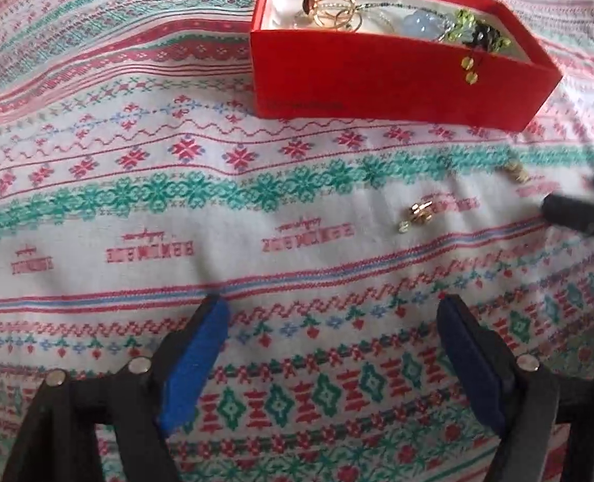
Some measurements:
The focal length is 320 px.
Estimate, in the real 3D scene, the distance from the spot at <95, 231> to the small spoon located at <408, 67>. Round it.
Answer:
I can't spot any small spoon.
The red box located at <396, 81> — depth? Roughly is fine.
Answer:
143mm
